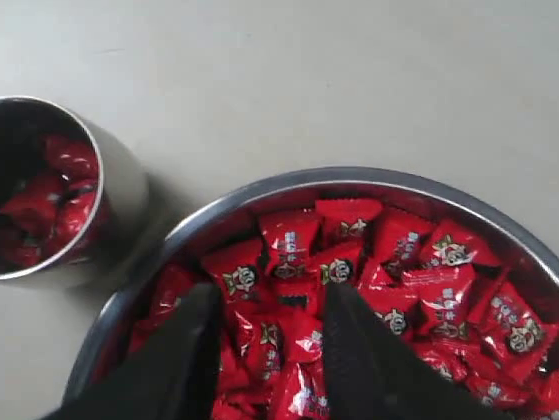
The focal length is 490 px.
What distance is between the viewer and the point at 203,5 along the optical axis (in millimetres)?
261

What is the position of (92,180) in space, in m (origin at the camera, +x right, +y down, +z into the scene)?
(-0.076, -0.012, 0.200)

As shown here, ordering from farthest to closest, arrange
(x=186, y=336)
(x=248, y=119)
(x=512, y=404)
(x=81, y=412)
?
1. (x=248, y=119)
2. (x=512, y=404)
3. (x=186, y=336)
4. (x=81, y=412)

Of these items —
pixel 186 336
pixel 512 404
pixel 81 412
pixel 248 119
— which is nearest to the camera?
pixel 81 412

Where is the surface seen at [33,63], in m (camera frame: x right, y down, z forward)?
(-0.129, -0.077, 0.256)

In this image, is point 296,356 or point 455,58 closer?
point 296,356

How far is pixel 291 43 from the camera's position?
0.259 m

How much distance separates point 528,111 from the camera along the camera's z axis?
255 millimetres

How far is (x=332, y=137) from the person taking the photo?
0.830 ft

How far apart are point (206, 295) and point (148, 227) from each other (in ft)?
0.488

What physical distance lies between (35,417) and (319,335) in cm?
13.7

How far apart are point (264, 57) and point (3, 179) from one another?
0.137 m

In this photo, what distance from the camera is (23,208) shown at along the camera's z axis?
0.646 feet

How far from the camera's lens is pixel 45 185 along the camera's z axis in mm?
205

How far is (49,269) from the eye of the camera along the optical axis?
17.1 centimetres

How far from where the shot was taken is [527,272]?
0.707 feet

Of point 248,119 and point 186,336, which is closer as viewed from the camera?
point 186,336

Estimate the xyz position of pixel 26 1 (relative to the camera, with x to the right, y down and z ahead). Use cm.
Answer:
(-13.5, -11.2, 26.0)

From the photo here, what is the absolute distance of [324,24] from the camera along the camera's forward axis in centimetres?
26.1

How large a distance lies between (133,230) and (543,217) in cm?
19.8

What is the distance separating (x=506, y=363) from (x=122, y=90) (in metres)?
0.222

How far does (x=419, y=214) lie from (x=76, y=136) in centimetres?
15.1

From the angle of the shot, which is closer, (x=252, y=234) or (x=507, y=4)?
(x=252, y=234)
